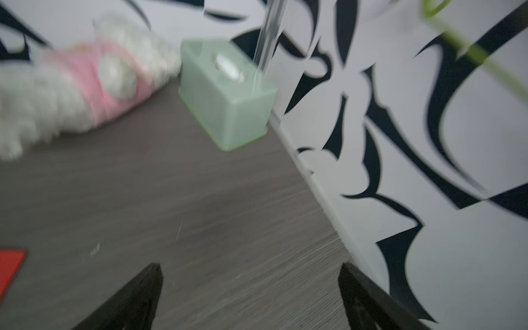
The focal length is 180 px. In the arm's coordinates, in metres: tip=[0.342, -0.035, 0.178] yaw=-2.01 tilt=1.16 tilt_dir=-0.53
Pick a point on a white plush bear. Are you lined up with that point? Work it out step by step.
White plush bear: pixel (85, 84)
Spot straight below the gripper: (227, 304)
Error right in the image ≈ -0.208 m
Error up in the image ≈ 0.198 m
Image right, in the arm's axes = (cos(yaw), sin(yaw)) = (cos(-2.01), sin(-2.01)) = (-0.425, -0.905)
Image up, in the arm's axes = (-sin(yaw), cos(yaw)) = (0.905, -0.425)
Move = error right · image right + error up · image up = -0.208 · (-0.425, -0.905) + 0.198 · (0.905, -0.425) = (0.268, 0.104) m
Target = tip + move = (0.342, -0.035) + (0.268, 0.104) = (0.610, 0.069) m
Distance to move = √(0.268² + 0.104²) = 0.287 m
Lined up (within 0.02 m)? 0.287 ≥ 0.02, so no
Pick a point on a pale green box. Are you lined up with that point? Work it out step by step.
Pale green box: pixel (230, 106)
Spot straight below the gripper: (227, 304)
Error right in the image ≈ -0.028 m
Error up in the image ≈ 0.236 m
Image right, in the arm's axes = (cos(yaw), sin(yaw)) = (cos(-2.01), sin(-2.01)) = (-0.425, -0.905)
Image up, in the arm's axes = (-sin(yaw), cos(yaw)) = (0.905, -0.425)
Move = error right · image right + error up · image up = -0.028 · (-0.425, -0.905) + 0.236 · (0.905, -0.425) = (0.225, -0.075) m
Target = tip + move = (0.342, -0.035) + (0.225, -0.075) = (0.567, -0.110) m
Distance to move = √(0.225² + (-0.075)²) = 0.237 m
Lined up (within 0.02 m)? 0.237 ≥ 0.02, so no
